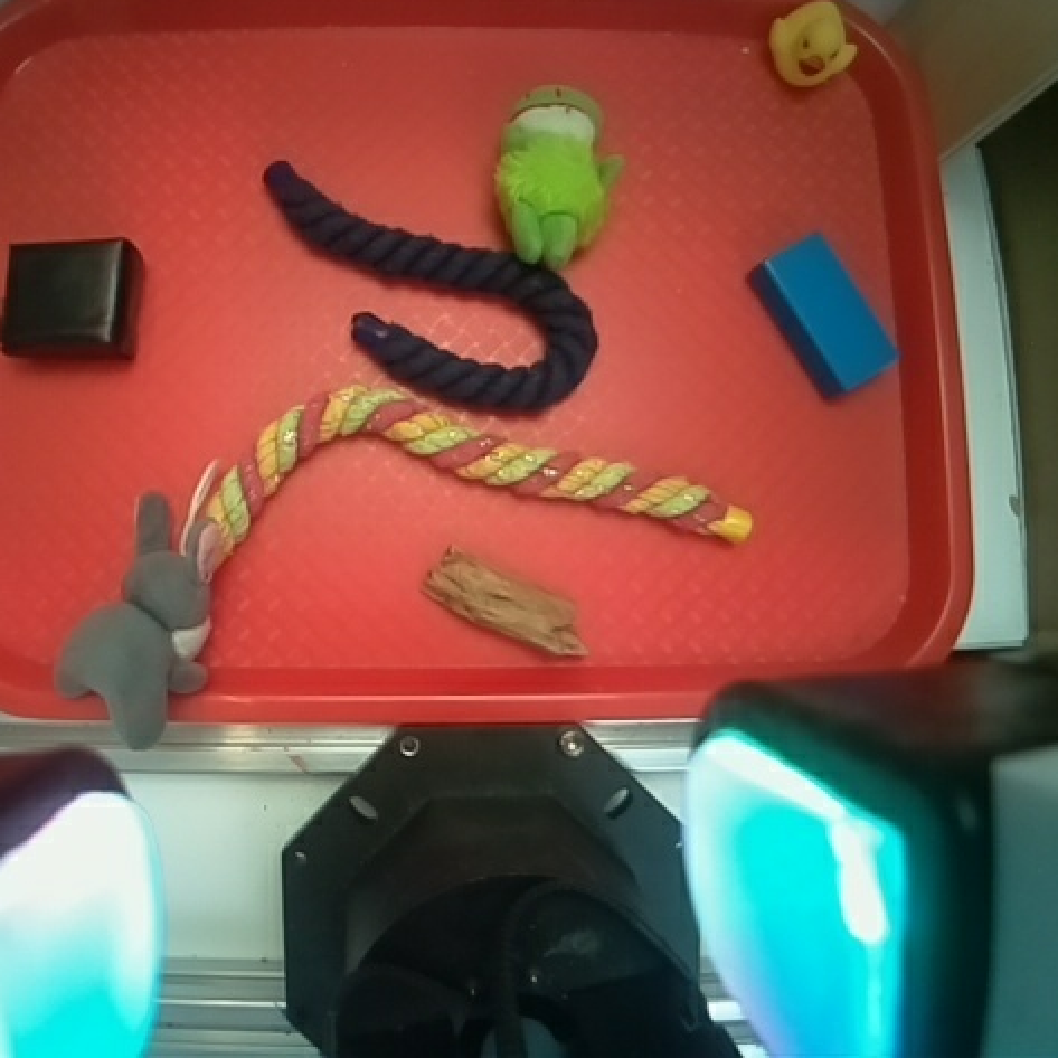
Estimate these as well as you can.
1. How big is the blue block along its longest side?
0.060 m
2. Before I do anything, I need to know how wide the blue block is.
0.033 m
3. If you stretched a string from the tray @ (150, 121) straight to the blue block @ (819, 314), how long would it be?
0.276 m
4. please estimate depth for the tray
0.287 m
